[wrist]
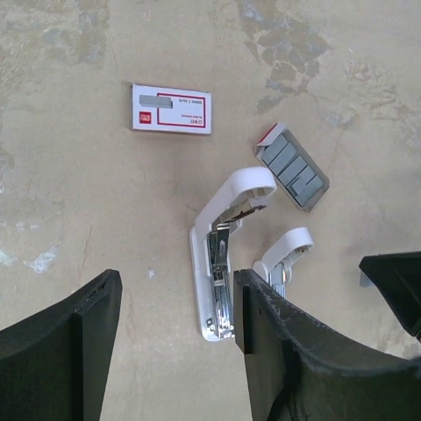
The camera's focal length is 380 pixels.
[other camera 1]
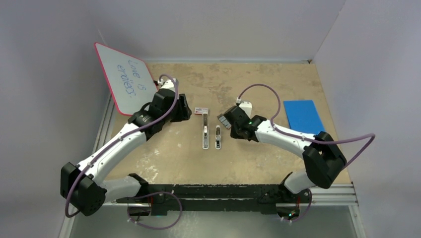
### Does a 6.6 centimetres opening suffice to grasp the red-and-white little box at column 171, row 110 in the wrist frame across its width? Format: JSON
{"value": true}

